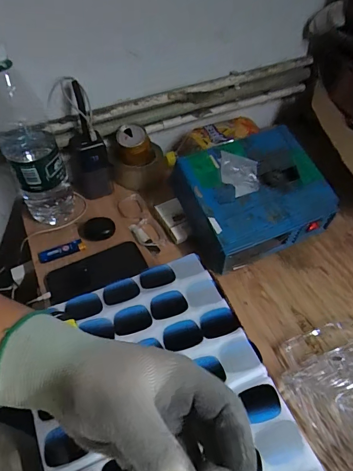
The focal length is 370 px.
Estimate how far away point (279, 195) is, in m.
0.600
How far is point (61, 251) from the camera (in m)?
0.669
